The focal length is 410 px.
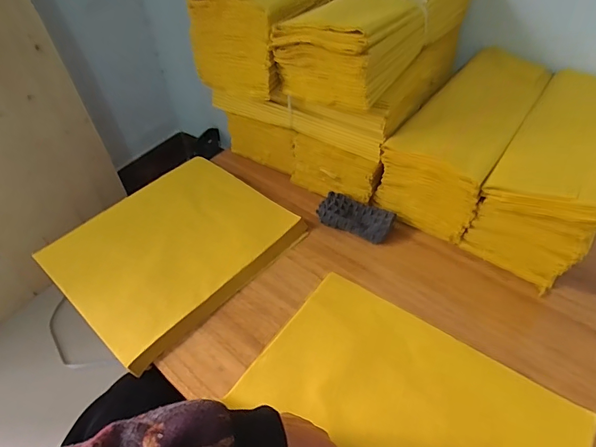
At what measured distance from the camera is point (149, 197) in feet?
2.147

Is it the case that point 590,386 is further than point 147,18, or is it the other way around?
point 147,18

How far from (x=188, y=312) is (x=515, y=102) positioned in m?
0.534

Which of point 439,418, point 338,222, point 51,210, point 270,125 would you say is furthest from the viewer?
point 51,210

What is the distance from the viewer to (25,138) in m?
0.935

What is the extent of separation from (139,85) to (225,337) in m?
0.998

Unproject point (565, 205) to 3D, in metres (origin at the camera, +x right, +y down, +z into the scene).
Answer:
(0.288, -0.019, 0.438)

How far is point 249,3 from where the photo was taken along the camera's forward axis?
0.514 metres

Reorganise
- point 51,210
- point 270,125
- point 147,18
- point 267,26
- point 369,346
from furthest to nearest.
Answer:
point 147,18, point 51,210, point 270,125, point 267,26, point 369,346

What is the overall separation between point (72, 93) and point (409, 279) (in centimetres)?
91.0

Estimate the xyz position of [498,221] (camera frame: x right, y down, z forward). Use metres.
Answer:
(0.248, -0.003, 0.504)

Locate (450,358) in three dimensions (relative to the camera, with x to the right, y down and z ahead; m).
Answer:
(0.167, 0.148, 0.446)

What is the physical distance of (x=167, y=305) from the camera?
50.5 centimetres

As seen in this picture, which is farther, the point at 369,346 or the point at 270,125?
the point at 270,125

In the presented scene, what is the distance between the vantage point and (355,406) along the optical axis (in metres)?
0.427

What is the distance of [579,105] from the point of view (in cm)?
56.1

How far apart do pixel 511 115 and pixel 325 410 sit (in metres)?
0.458

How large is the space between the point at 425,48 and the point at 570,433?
1.636 feet

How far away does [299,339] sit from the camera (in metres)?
0.480

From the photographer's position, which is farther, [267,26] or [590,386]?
[267,26]

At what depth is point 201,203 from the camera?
25.17 inches

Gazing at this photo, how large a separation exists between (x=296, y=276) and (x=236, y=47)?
1.081ft

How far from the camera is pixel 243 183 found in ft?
2.189
